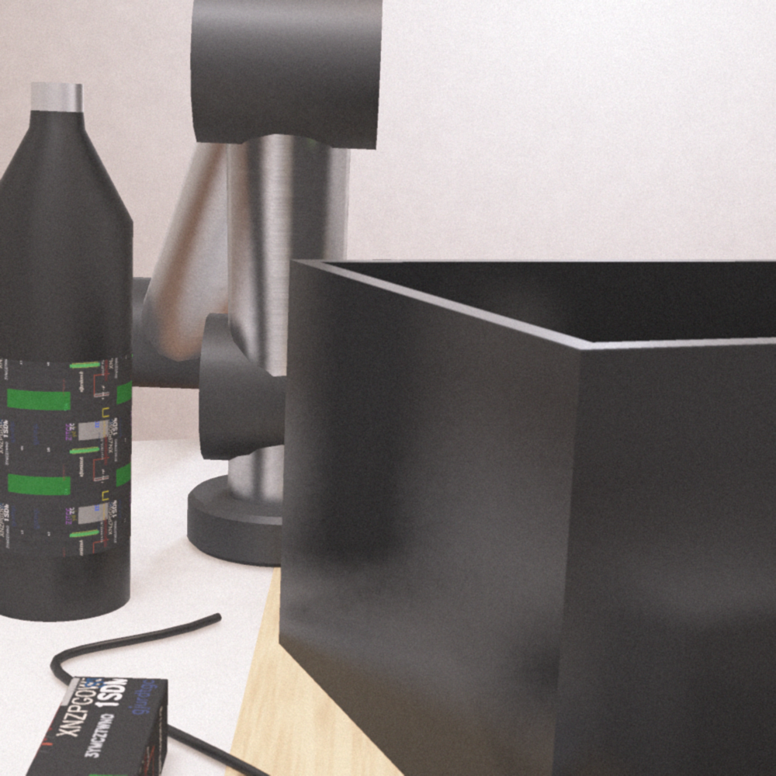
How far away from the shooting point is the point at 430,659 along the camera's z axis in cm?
61.2

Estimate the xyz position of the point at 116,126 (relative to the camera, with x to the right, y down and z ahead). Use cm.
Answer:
(-83.2, -79.9, 426.5)

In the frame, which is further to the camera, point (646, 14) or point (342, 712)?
point (646, 14)

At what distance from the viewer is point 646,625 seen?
0.52 m

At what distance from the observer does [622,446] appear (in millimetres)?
503

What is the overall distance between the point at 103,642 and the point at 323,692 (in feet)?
0.44

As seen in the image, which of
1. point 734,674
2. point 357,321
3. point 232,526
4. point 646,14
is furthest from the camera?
point 646,14

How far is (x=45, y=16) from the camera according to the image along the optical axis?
423.1 cm

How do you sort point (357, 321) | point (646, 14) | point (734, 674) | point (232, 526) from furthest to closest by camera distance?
point (646, 14), point (232, 526), point (357, 321), point (734, 674)

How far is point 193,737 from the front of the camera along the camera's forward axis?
0.66 m

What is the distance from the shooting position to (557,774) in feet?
1.70

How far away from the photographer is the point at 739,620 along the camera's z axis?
1.775 feet

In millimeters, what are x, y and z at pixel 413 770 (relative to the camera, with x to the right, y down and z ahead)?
(12, 174, 632)

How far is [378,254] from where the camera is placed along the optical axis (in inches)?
166.64

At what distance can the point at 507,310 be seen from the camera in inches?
31.63

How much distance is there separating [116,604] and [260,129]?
0.979 feet

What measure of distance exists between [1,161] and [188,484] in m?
3.45

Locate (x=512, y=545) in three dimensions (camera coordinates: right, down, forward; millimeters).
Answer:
(48, 61, 539)

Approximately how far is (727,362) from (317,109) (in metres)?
0.38

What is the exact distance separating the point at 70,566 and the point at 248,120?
0.928 ft

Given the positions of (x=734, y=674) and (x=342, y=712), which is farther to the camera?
(x=342, y=712)

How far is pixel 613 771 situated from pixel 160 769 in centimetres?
21.6
